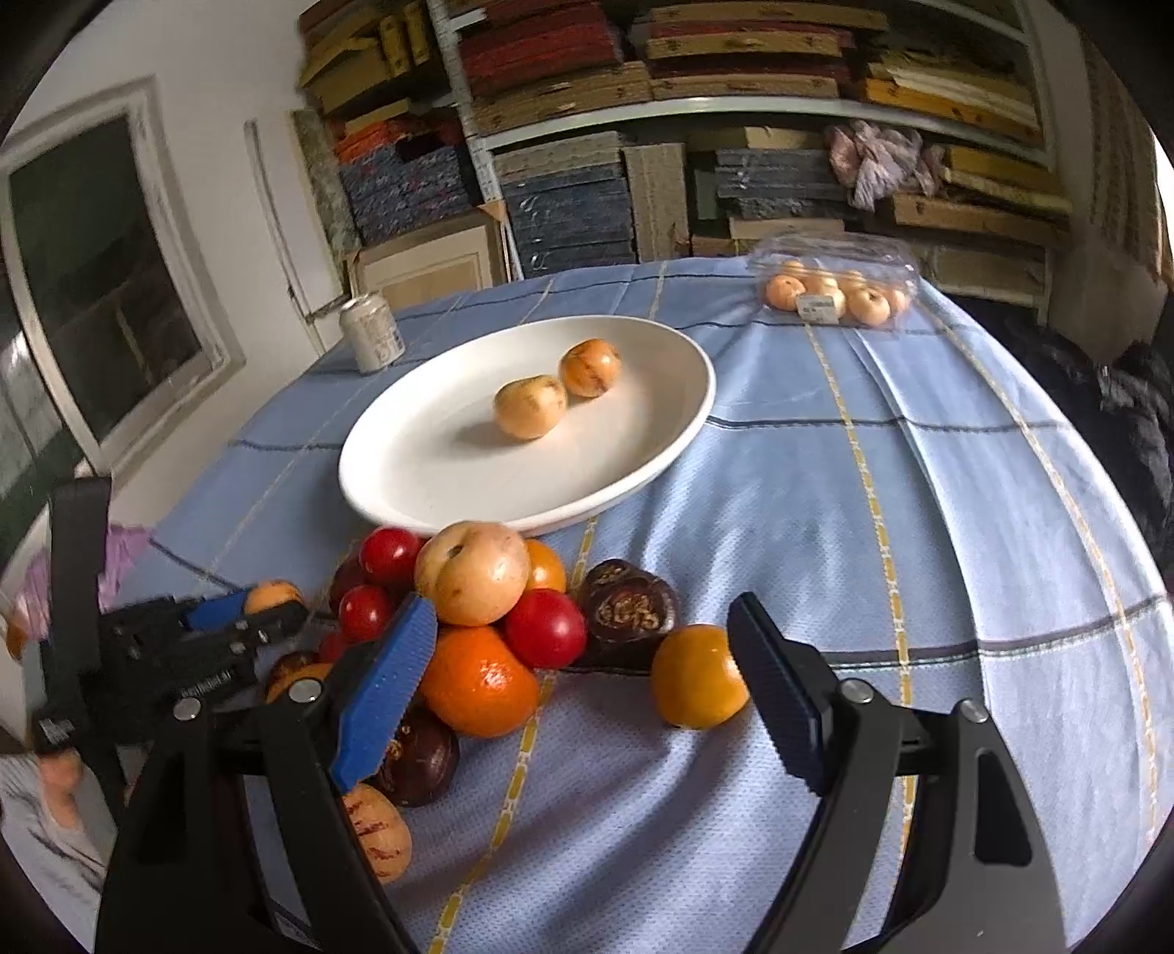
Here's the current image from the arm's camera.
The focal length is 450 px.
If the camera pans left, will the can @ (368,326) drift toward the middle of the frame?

yes

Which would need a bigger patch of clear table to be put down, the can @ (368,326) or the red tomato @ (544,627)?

the can

